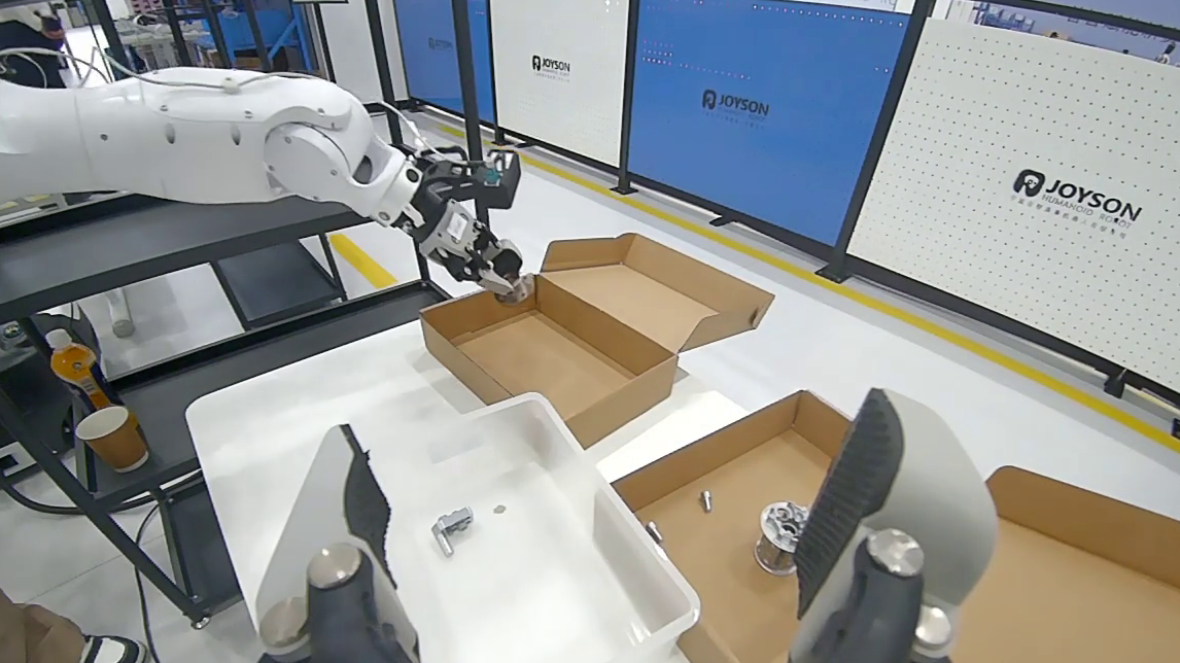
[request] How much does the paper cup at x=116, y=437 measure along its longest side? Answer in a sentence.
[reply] The maximum extent of the paper cup at x=116, y=437 is roughly 109 mm.
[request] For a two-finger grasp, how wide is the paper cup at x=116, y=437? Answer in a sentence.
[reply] Measured across, the paper cup at x=116, y=437 comes to 78 mm.
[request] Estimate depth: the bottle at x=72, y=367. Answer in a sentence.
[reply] The distance from the camera to the bottle at x=72, y=367 comes out to 719 mm.
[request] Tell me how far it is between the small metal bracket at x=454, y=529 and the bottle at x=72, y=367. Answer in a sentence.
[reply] In the real scene, the small metal bracket at x=454, y=529 and the bottle at x=72, y=367 are separated by 737 mm, point to point.
